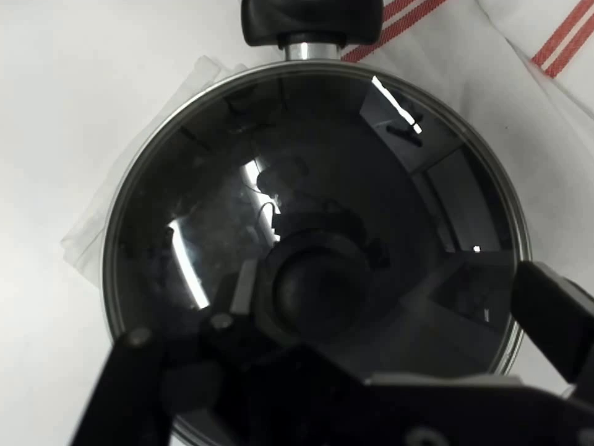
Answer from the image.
What's the camera's distance to the point at [114, 295]?
10.4 inches
i need the depth for the point at [551, 104]
14.3 inches
Quick one: depth of the point at [305, 260]?
8.5 inches
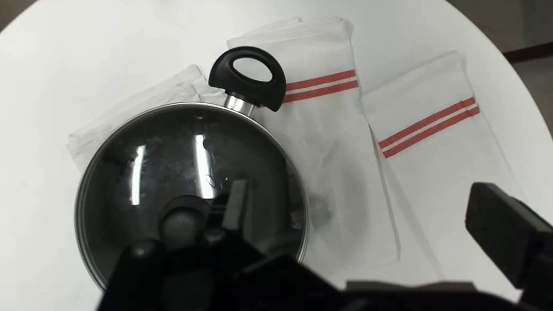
What's the camera's distance to the point at [41, 91]?
20.3 inches
i need the depth for the point at [491, 116]
20.8 inches
Quick one: depth of the point at [244, 163]?
16.3 inches
